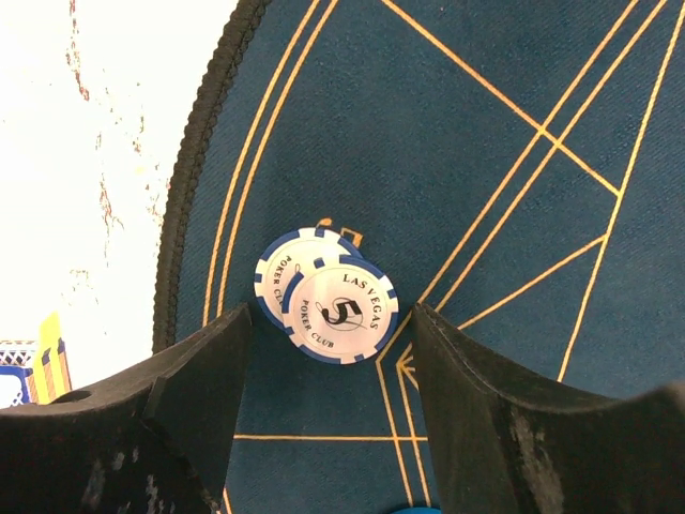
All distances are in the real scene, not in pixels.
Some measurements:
Q1. need distance the point at 569,267 to the point at 538,242
No need to be exact. Write numbers in words.
A1. fifteen millimetres

Q2. Could you estimate how far the point at 538,242 is from the camera? No need to be exact. Write numbers in words.
A2. one hundred forty-three millimetres

Q3. Give me the depth of the point at 193,46. No need to be exact. Write numbers in words.
A3. one hundred thirty-three millimetres

Q4. Determine the distance from the point at 193,46 to the point at 125,391. No need to be exact. Write numbers in words.
A4. one hundred nine millimetres

Q5. Give me the depth of the point at 125,391. No need to be exact. Write numbers in words.
A5. seventy-six millimetres

Q6. is the point at 106,39 closer than 60 millimetres to the camera
A6. no

Q7. Distance from camera to the point at 244,444: does it exceed 80 millimetres?
A7. yes

Q8. How far do you reckon the point at 287,81 is from the point at 106,39? No need to be exact. Write numbers in words.
A8. sixty-one millimetres

